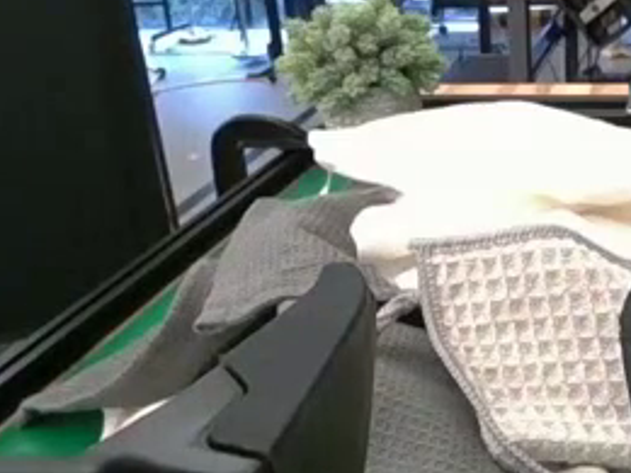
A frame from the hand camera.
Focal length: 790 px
> Between pixel x=442, y=270 and pixel x=103, y=30, which is at greater depth? Tell me briefly.
Between pixel x=442, y=270 and pixel x=103, y=30, the more distant from the lens is pixel x=103, y=30.
> camera to pixel x=549, y=294 distance pls
Tell me briefly.
The z-distance from the camera to pixel x=549, y=294 is 9.9 in.
> Given pixel x=433, y=294 and pixel x=275, y=333, return the one closer to the camera. Tell me briefly.
Comparing pixel x=433, y=294 and pixel x=275, y=333, the smaller distance from the camera belongs to pixel x=275, y=333.
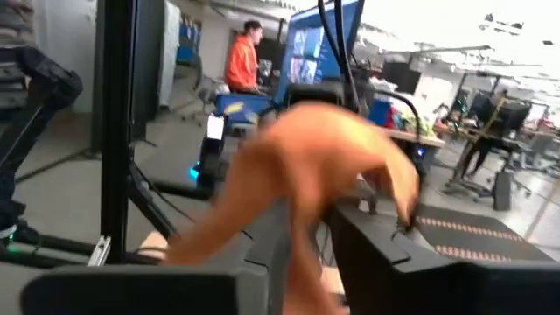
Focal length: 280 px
> Between pixel x=489, y=175 and pixel x=467, y=217, which is at greater depth? Tell me briefly.
Between pixel x=489, y=175 and pixel x=467, y=217, the more distant from the lens is pixel x=489, y=175.
> camera to pixel x=486, y=224 distance pls
Tell me briefly.
The z-distance from the camera to pixel x=486, y=224 is 140.9 in.
> Given pixel x=487, y=151 and pixel x=149, y=248, return the one closer to the camera. Tell me briefly.
Comparing pixel x=487, y=151 and pixel x=149, y=248, the smaller distance from the camera belongs to pixel x=149, y=248.
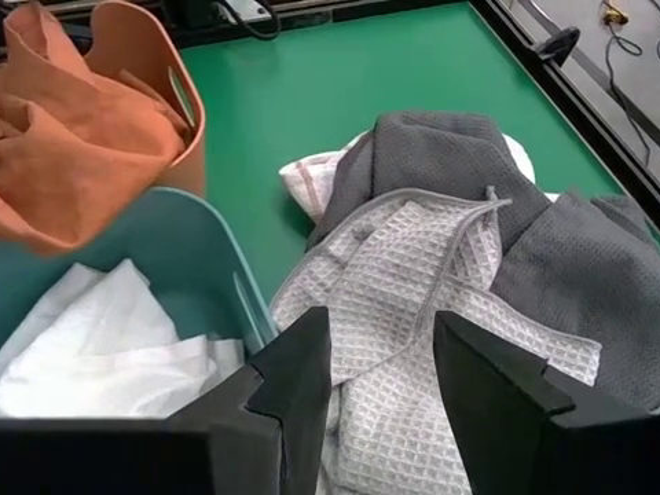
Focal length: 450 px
> Between pixel x=554, y=363 and pixel x=139, y=43, which is at greater depth? Tell me briefly.
Between pixel x=554, y=363 and pixel x=139, y=43, the more distant from the lens is pixel x=139, y=43.
> camera to pixel x=608, y=28 distance pls
Tell me briefly.
The z-distance from the camera to pixel x=608, y=28 is 83.2 in.
> Given pixel x=605, y=158 and pixel x=239, y=400, return the one closer to the camera. Tell me briefly.
Comparing pixel x=605, y=158 and pixel x=239, y=400, the smaller distance from the camera belongs to pixel x=239, y=400.
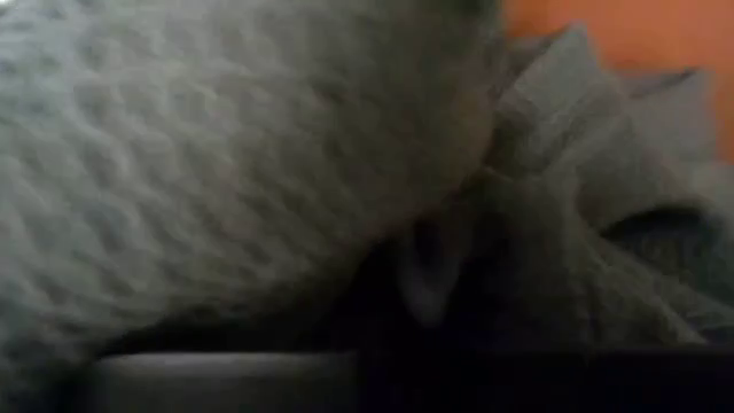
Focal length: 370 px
> Between pixel x=346, y=293 and pixel x=130, y=371, which is at greater depth? Tell me briefly.
Between pixel x=346, y=293 and pixel x=130, y=371, the more distant from the lens is pixel x=346, y=293.
> camera to pixel x=192, y=363 distance pls
Tell me briefly.
The z-distance from the camera to pixel x=192, y=363 is 1.4 in.
> Given pixel x=618, y=230 and pixel x=353, y=278, return the one closer to the camera. Tell me briefly.
Comparing pixel x=618, y=230 and pixel x=353, y=278, the smaller distance from the camera belongs to pixel x=353, y=278.
